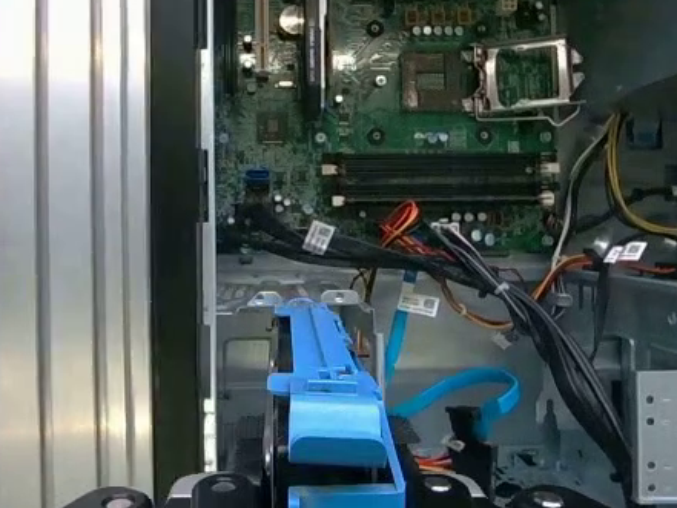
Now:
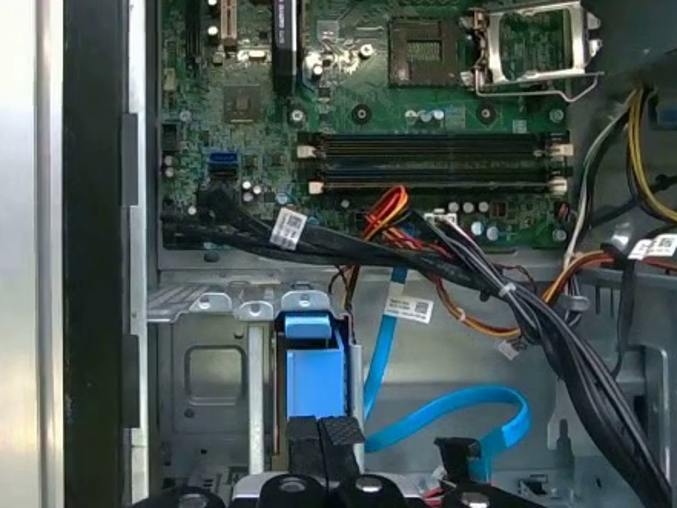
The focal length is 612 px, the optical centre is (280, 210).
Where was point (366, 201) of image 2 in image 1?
[380, 212]
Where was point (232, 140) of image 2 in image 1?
[264, 158]
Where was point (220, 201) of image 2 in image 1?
[257, 213]
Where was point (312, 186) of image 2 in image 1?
[335, 199]
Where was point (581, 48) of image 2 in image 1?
[566, 79]
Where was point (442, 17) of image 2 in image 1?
[447, 51]
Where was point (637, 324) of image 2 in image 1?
[611, 317]
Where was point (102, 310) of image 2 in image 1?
[182, 306]
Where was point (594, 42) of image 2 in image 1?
[578, 74]
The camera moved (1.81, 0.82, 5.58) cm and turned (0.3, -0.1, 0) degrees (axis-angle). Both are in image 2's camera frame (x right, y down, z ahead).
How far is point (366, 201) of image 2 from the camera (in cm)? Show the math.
Match in image 1: (380, 212)
Lens distortion: small
Without the rotation = (380, 212) rotated by (-0.3, 0.1, 0) degrees = (381, 215)
Shift in x = 381 - 366 = 15 px
Pixels from centre = 381 - 280 = 101 px
Depth = (focal length * move right - pixels from centre * move ahead) / shift = (612 * 1.81 - 101 * 5.58) / 15 = (1107.72 - 563.58) / 15 = 544.14 / 15 = 36.3 cm
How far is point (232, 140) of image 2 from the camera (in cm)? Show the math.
Match in image 1: (264, 158)
Lens distortion: small
Without the rotation = (264, 158) rotated by (-0.3, 0.1, 0) degrees = (265, 161)
Shift in x = 265 - 232 = 33 px
Pixels from centre = 265 - 280 = -15 px
Depth = (focal length * move right - pixels from centre * move ahead) / shift = (612 * 1.81 - (-15) * 5.58) / 33 = (1107.72 - (-83.7)) / 33 = 1191.42 / 33 = 36.1 cm
